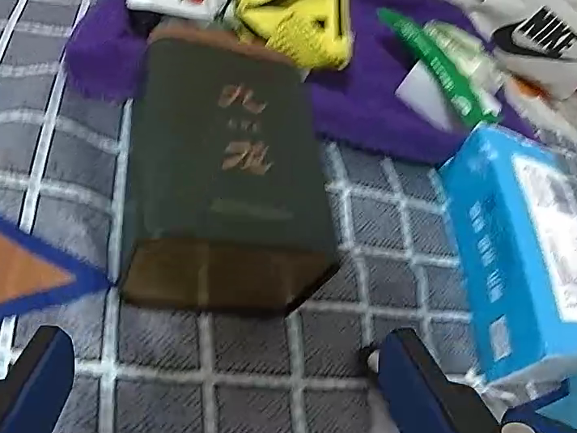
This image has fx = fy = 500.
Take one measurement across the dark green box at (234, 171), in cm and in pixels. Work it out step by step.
Real span: about 12.5 cm
Opposite edges: (227, 310), (241, 45)
Span in pixels = sqrt((241 - 227)^2 + (310 - 45)^2) = 265 px
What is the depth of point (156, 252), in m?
0.174
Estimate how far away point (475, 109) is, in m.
0.341
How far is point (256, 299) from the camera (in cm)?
21.2
